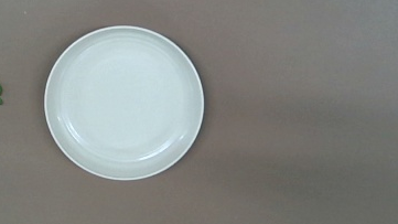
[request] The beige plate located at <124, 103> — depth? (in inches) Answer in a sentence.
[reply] The beige plate located at <124, 103> lies at roughly 21.7 in from the camera.
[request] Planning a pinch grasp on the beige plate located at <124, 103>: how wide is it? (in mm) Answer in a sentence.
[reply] The real width of the beige plate located at <124, 103> is roughly 199 mm.
